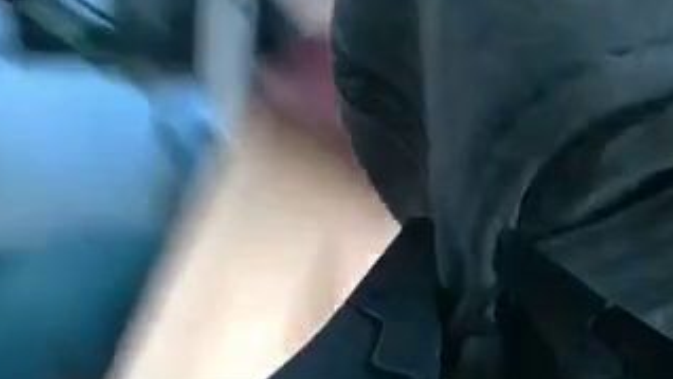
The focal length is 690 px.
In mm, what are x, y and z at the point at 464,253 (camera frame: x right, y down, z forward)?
(18, 9, 94)

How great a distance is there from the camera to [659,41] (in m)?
0.090

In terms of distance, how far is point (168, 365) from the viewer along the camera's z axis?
45.9 centimetres

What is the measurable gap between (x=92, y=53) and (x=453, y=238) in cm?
72.5

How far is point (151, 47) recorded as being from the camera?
0.752 meters

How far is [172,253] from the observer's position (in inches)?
21.03

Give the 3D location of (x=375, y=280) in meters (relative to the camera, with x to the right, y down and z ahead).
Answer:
(0.005, 0.011, 0.082)

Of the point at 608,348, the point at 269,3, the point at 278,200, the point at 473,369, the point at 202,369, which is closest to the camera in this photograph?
the point at 608,348

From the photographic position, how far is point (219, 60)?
65.1cm

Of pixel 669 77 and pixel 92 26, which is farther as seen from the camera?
pixel 92 26

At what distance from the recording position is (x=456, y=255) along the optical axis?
94mm

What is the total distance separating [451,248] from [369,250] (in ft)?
1.398

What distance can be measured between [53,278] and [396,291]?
1.942 ft

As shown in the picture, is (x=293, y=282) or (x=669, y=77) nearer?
(x=669, y=77)

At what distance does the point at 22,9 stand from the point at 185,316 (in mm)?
410

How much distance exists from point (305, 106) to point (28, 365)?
308mm

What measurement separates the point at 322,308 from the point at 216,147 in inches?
8.38

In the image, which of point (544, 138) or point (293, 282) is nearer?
point (544, 138)

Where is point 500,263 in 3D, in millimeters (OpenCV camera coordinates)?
(21, 9, 87)

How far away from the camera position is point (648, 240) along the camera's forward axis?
109 millimetres

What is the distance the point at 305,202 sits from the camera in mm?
562

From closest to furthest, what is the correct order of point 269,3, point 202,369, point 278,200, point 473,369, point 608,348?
1. point 608,348
2. point 473,369
3. point 202,369
4. point 278,200
5. point 269,3

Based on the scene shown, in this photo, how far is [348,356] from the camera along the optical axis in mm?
65
